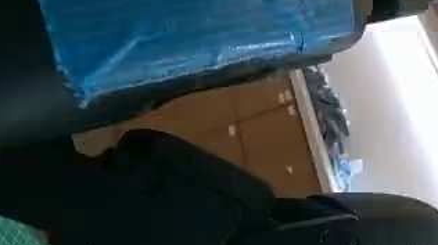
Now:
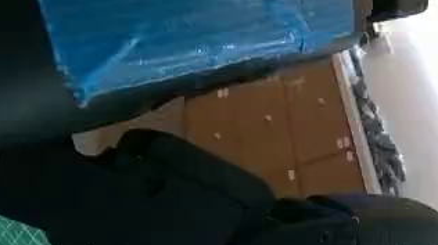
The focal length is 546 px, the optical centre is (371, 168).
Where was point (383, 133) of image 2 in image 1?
[325, 87]
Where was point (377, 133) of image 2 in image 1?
[320, 87]
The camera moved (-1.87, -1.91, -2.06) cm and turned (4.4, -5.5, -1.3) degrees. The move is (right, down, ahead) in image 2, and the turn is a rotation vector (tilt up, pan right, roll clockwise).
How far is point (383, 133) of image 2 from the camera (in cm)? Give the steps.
Same point in image 1: (325, 87)
Lens distortion: small
Corrected for the turn = (325, 87) rotated by (-4.4, 5.5, 1.3) degrees = (379, 129)
Shift in x = 379 - 383 = -4 px, too small to triangulate
Depth by eye ≈ 278.6 cm
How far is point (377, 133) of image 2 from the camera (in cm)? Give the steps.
Same point in image 1: (320, 87)
Lens distortion: small
Corrected for the turn = (320, 87) rotated by (-4.4, 5.5, 1.3) degrees = (374, 129)
Shift in y = 129 - 133 = -4 px, too small to triangulate
Depth by eye ≈ 277.2 cm
